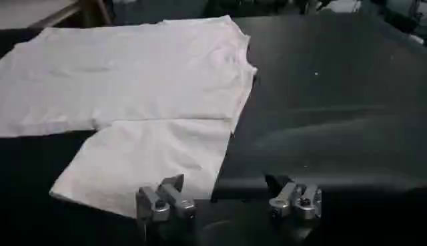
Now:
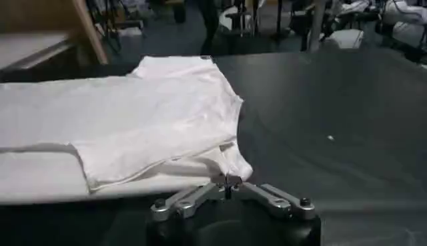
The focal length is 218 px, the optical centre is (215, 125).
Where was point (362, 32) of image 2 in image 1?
[359, 2]
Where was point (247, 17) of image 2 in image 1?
out of view
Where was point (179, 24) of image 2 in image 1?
out of view
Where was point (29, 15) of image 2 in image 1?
out of view
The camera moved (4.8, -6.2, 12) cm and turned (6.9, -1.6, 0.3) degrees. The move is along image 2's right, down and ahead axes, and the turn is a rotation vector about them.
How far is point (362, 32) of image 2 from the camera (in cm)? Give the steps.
Match in image 1: (359, 2)
Lens distortion: small
Corrected for the turn = (359, 2) rotated by (-6.9, 1.6, -0.3) degrees = (359, 32)
Disparity in x = 359 - 362 = -3 px, too small to triangulate
Estimated depth ≈ 231.3 cm
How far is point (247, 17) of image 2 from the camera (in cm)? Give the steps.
Match in image 1: out of view, so can't triangulate
Estimated depth ≈ 191.6 cm
